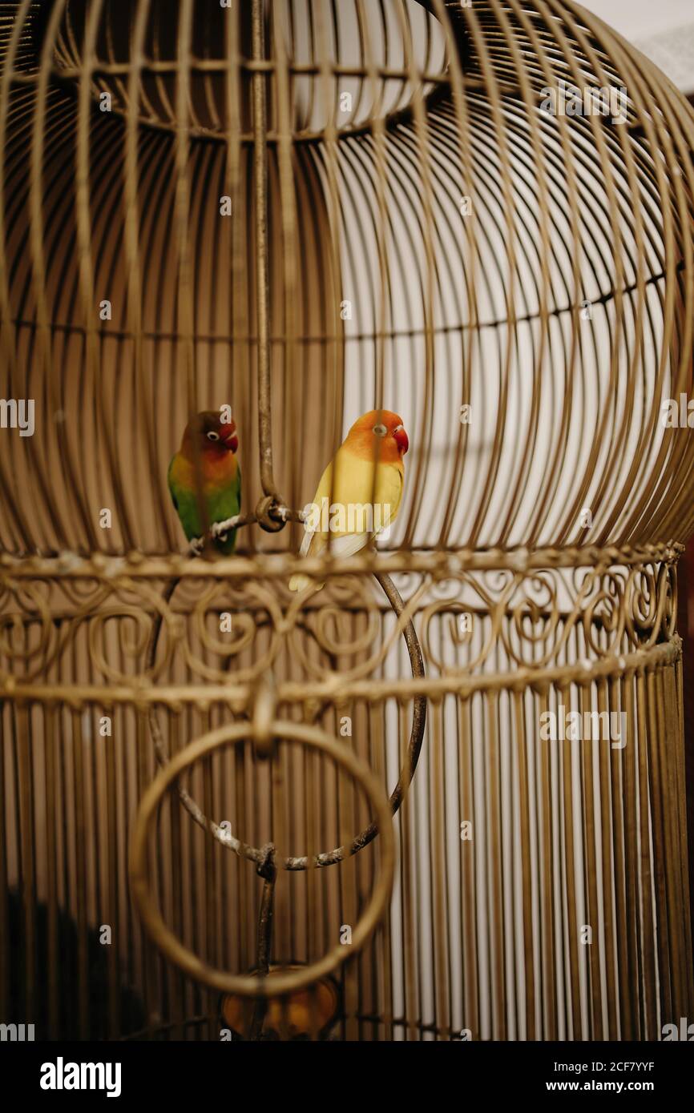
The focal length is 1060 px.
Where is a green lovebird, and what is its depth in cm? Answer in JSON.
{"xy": [206, 478], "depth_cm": 81.0}
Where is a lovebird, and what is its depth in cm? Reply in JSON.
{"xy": [357, 490], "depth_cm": 72.3}
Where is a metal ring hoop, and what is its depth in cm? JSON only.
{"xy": [396, 793], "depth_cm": 69.1}
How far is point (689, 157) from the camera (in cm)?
64.0
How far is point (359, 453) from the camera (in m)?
0.725
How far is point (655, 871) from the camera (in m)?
0.666
